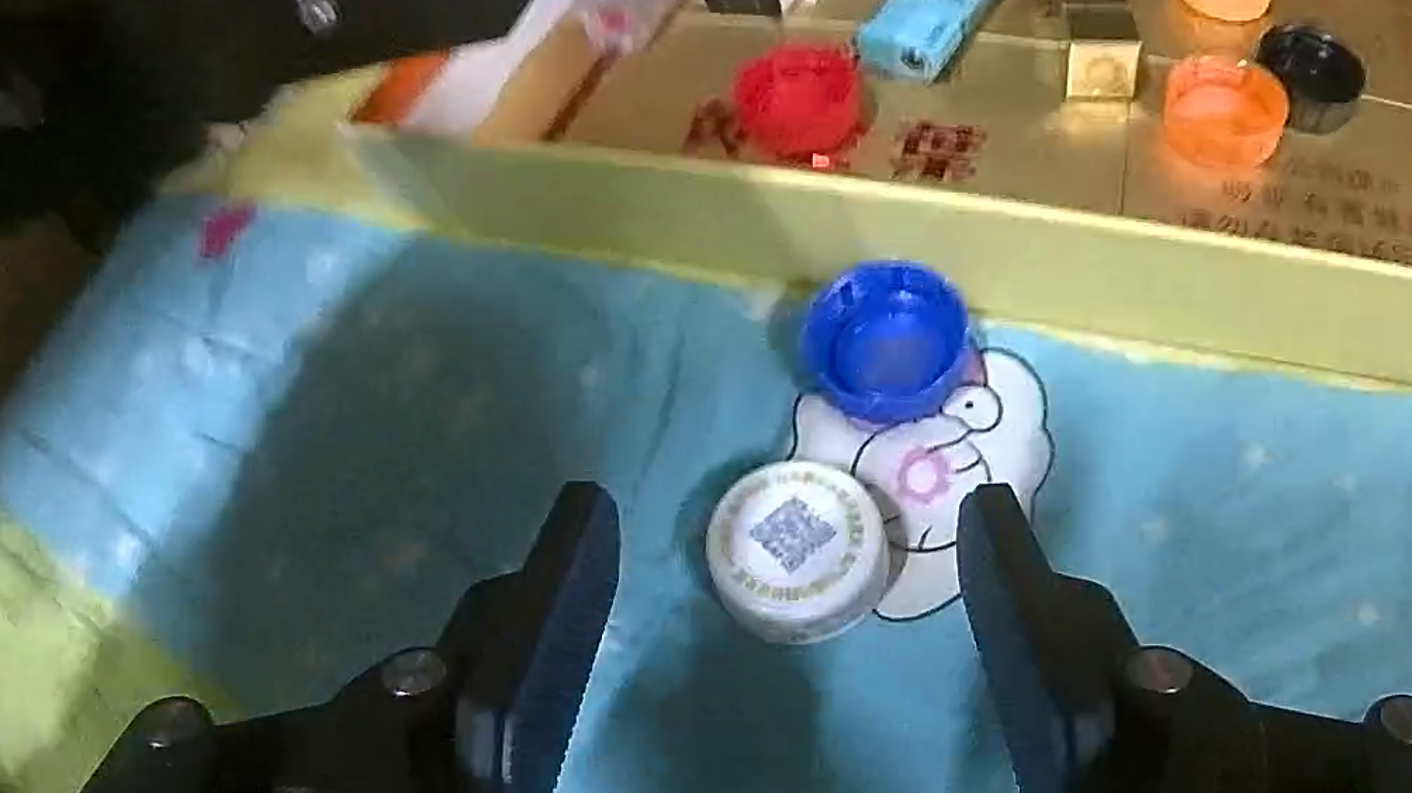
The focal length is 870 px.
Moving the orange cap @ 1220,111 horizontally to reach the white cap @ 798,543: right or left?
left

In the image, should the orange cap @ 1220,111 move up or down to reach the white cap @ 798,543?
down

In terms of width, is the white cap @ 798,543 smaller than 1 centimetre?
No

